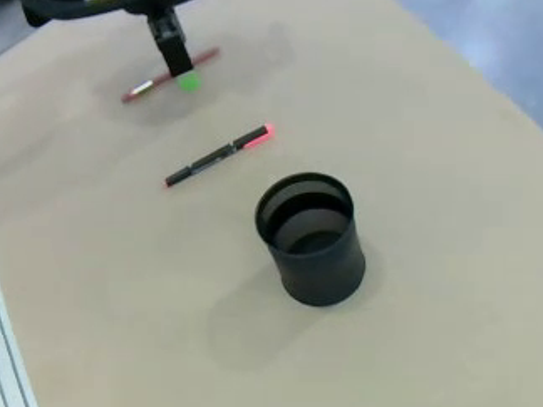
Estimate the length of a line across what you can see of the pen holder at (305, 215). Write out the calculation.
Real size ≈ 12.1 cm
Edge pixels: (296, 174), (324, 305)
Size in the image = √((324 − 296)² + (305 − 174)²) = 134 px
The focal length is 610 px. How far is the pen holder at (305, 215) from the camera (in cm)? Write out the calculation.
Distance = focal length × real size / size in the image = 610 × 12.1 / 134 = 55.1 cm
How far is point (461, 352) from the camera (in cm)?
52.5
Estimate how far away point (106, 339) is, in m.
0.59
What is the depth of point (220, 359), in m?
0.56
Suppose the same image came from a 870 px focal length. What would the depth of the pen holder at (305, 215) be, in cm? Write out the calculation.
Distance = focal length × real size / size in the image = 870 × 12.1 / 134 = 78.6 cm
